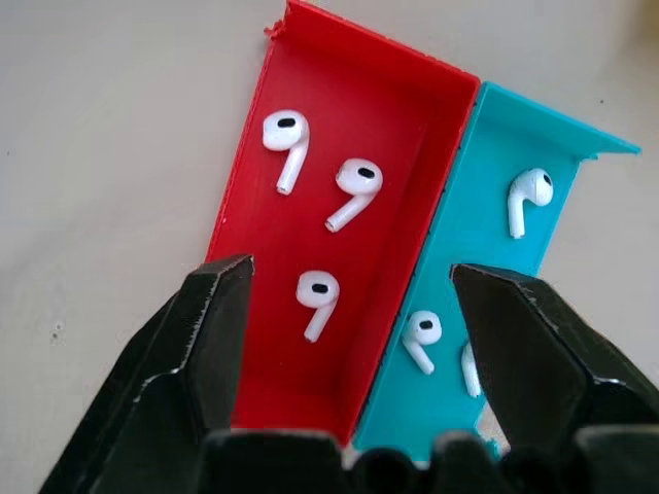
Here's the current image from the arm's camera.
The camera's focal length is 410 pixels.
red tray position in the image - (351, 154)
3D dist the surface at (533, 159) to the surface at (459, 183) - 1.4 inches
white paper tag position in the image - can't see any white paper tag
